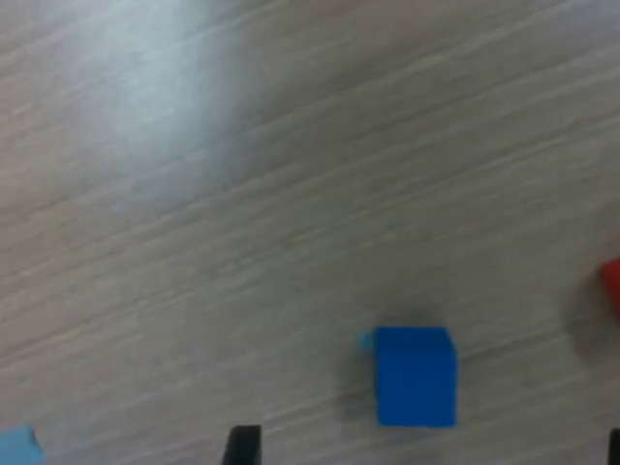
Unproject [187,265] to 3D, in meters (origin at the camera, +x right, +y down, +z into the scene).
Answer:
(-0.045, 0.012, 0.220)

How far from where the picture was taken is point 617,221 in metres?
0.207

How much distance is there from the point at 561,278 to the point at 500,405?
0.051m

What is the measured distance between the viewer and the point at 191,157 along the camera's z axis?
214 millimetres

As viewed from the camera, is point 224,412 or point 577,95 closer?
point 577,95

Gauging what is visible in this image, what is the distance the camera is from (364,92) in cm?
20.7

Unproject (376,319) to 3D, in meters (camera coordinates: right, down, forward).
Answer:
(0.025, 0.031, 0.217)

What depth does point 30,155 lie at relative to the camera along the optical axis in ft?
0.718

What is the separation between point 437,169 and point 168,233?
0.330ft

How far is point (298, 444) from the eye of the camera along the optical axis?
0.226 metres

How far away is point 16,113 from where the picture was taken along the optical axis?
0.217m

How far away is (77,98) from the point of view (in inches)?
8.45

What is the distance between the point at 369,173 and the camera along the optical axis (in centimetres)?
21.1

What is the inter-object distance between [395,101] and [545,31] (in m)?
0.054

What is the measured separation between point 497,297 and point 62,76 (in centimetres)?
17.5

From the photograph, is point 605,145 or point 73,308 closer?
point 605,145

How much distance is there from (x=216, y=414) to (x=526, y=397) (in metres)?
0.115

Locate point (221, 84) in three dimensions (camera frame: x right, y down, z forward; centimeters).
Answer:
(-3.1, -5.3, 21.0)

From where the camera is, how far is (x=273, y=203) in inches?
8.45

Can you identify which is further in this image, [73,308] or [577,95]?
[73,308]

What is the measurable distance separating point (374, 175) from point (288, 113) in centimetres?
3.8
